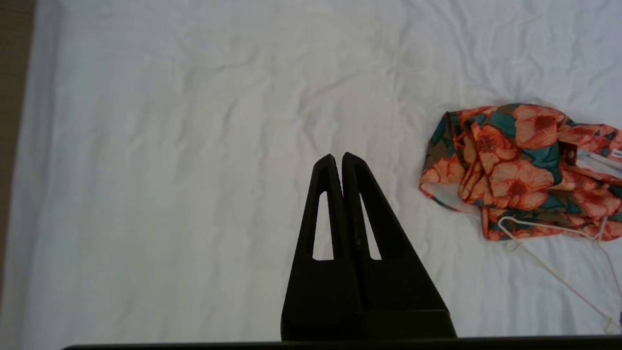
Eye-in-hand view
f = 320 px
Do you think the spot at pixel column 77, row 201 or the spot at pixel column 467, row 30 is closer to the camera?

spot at pixel column 77, row 201

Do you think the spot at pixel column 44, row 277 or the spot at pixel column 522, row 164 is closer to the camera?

spot at pixel column 44, row 277

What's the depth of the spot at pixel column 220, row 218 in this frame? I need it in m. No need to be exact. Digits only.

0.51

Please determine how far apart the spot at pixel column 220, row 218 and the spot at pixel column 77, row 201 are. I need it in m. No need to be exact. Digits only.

0.21

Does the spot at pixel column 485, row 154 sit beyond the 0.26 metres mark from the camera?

Yes.

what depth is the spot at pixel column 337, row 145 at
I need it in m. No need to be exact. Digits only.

0.56

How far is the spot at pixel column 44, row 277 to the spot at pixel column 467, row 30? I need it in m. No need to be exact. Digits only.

0.84

